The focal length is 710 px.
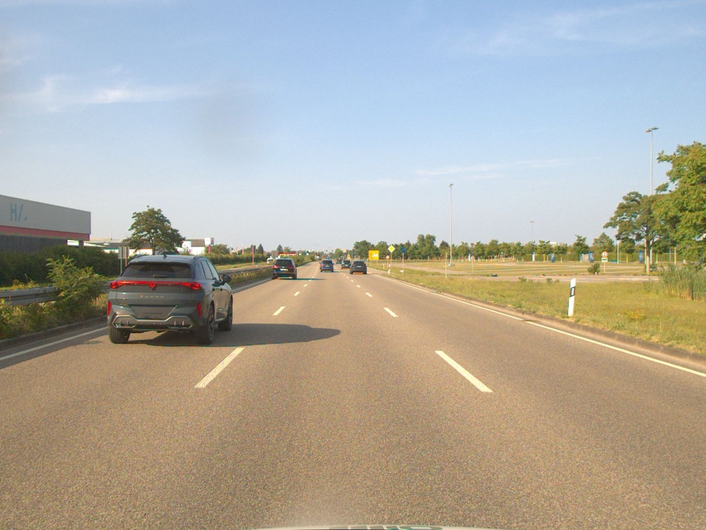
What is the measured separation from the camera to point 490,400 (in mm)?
8110

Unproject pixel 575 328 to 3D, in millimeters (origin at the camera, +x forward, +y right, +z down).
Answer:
(17352, 5396, 1472)

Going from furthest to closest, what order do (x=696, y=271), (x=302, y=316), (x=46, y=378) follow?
(x=696, y=271), (x=302, y=316), (x=46, y=378)

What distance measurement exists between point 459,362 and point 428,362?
1.59 ft

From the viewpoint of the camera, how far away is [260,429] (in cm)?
651

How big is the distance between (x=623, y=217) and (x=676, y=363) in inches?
2672

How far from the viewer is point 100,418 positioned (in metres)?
7.01

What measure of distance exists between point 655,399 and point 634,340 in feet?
19.9

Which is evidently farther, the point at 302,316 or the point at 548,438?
the point at 302,316

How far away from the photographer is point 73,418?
22.7ft

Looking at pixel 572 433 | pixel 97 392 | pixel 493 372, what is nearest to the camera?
pixel 572 433

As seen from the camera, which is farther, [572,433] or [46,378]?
[46,378]

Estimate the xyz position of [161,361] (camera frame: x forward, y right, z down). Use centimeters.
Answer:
(1102, -297, 141)

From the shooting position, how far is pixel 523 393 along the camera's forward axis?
28.2 ft

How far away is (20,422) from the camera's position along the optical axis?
22.0 feet

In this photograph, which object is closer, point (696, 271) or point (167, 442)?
point (167, 442)

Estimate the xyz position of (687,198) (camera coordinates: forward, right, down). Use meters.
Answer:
(39.46, 18.47, -3.49)

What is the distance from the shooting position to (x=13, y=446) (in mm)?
5873

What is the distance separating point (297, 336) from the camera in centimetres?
1484

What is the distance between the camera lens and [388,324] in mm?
17627

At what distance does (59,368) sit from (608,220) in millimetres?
72546

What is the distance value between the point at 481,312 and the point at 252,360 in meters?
12.8

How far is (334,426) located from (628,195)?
242ft
